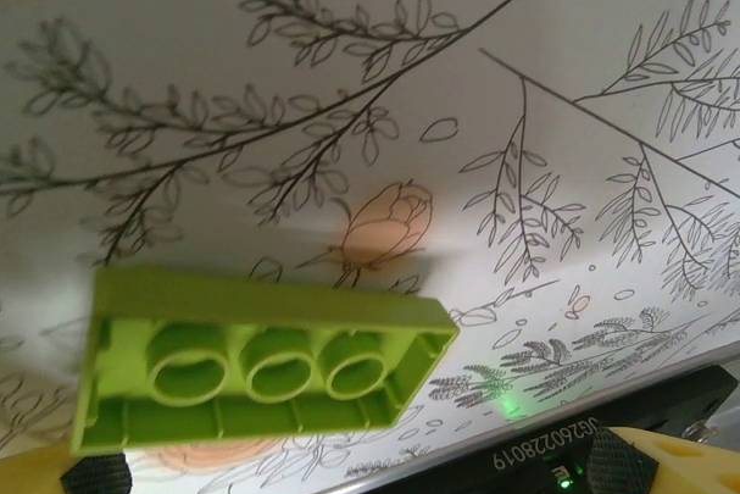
In gripper coordinates, the offset from the fingertips to the green brick seen at (259, 364) is 1.7 centimetres left, 2.3 centimetres up and 0.2 centimetres back.
